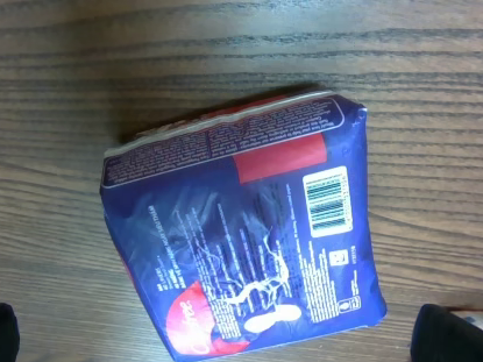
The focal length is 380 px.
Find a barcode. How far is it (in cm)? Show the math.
Pixel: (326, 184)
Opposite edges: (307, 205), (350, 198)
Apparent size = √((350 − 307)² + (205 − 198)²) = 44 px
Real size ≈ 1.9 cm
Distance from the camera = focal length × real size / apparent size = 380 × 1.9 / 44 = 16.4 cm
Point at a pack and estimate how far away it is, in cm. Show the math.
Pixel: (233, 190)
Opposite edges: (120, 254), (367, 203)
Apparent size = √((367 − 120)² + (254 − 203)²) = 252 px
Real size ≈ 11.4 cm
Distance from the camera = focal length × real size / apparent size = 380 × 11.4 / 252 = 17.2 cm
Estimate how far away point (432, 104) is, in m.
0.202
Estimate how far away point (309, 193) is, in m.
0.162
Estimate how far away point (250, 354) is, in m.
0.295
